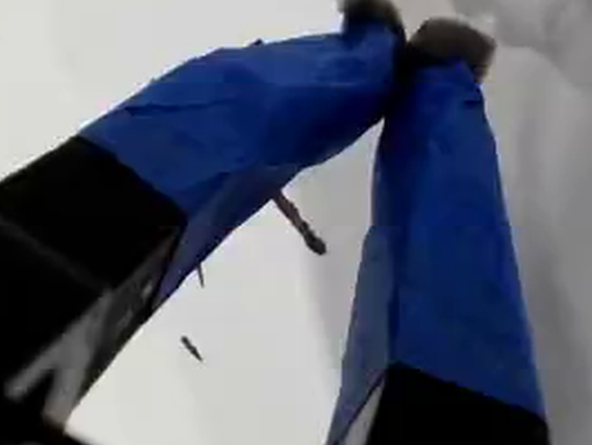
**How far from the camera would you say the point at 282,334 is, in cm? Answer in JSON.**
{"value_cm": 24.5}

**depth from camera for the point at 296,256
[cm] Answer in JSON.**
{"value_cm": 23.9}

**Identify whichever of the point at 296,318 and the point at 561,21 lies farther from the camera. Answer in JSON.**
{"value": "point at 296,318"}

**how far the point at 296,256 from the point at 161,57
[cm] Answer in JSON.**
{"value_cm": 5.5}

